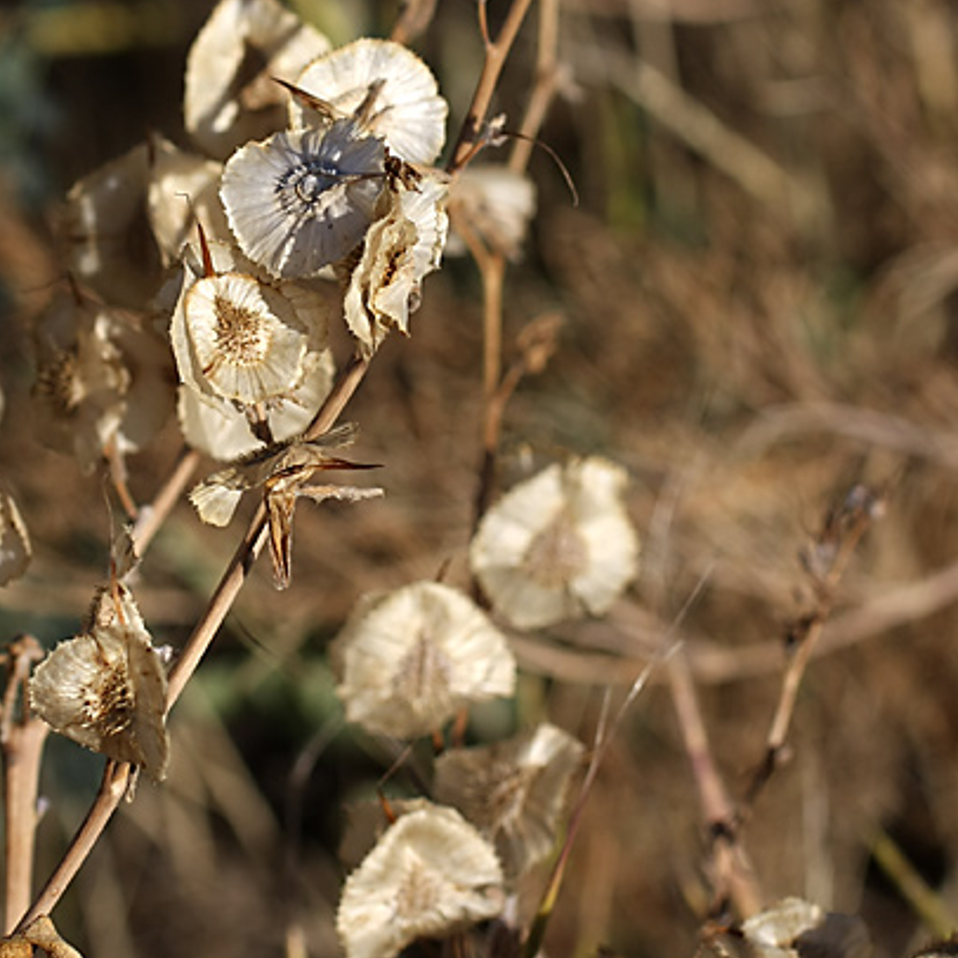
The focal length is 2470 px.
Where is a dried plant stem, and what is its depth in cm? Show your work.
Position in the image: (185, 664)
Edge pixels: (20, 933), (359, 362)
Size in pixels = sqrt((359 - 20)^2 + (933 - 362)^2) = 664 px
Physical size: about 3.6 cm
Distance from the camera = focal length * physical size / size in pixels = 2470 * 3.6 / 664 = 13.4 cm
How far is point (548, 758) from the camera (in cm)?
15.1
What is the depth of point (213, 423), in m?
0.142
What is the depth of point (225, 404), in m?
0.141
